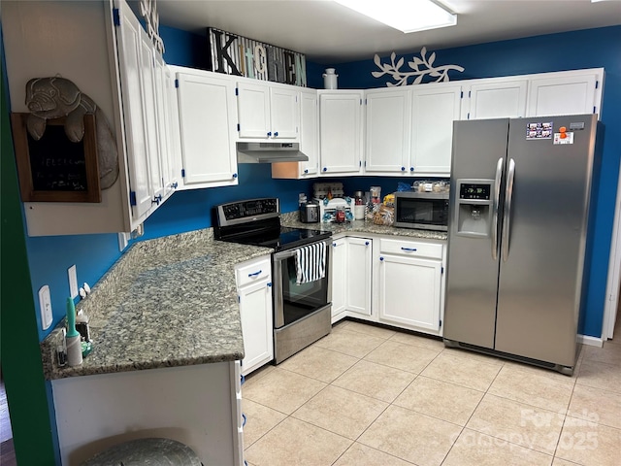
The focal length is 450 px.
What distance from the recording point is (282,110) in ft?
12.2

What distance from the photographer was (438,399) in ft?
9.81

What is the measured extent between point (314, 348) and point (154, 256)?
1.52 meters

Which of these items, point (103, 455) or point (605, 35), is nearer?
point (103, 455)

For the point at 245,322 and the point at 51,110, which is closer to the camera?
the point at 51,110

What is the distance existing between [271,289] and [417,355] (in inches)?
53.0

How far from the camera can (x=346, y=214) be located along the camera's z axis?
4.39 m

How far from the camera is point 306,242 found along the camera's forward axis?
3559mm

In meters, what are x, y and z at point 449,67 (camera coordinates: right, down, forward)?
(1.20, -1.43, 3.86)

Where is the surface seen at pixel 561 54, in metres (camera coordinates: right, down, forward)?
(2.02, -1.43, 3.61)

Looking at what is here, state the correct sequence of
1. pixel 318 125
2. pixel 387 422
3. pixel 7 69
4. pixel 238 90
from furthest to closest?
pixel 318 125 > pixel 238 90 > pixel 387 422 > pixel 7 69

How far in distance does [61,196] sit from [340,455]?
193 centimetres

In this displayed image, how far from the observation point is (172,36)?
10.4ft

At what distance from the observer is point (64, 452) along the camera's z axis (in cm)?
164

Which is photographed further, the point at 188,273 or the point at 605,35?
the point at 605,35

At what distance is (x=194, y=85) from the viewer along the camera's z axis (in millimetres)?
2971

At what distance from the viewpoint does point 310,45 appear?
381 centimetres

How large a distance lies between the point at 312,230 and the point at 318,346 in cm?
99

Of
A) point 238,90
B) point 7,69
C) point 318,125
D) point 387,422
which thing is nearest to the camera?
point 7,69

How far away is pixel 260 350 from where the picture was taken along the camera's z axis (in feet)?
10.7

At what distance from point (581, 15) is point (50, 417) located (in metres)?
3.86

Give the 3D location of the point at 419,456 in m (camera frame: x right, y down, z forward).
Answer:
(0.59, 1.21, 2.43)

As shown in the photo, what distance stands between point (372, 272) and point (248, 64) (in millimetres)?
2059
